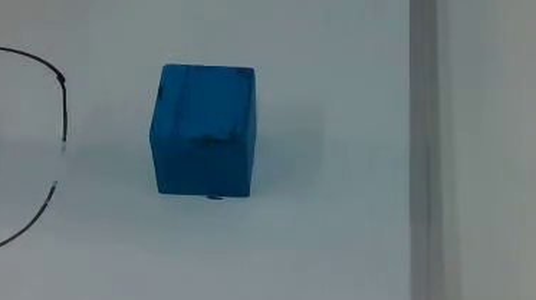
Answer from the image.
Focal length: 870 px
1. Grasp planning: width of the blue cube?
Something like 0.052 metres.
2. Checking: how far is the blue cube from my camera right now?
Somewhere near 0.428 metres.
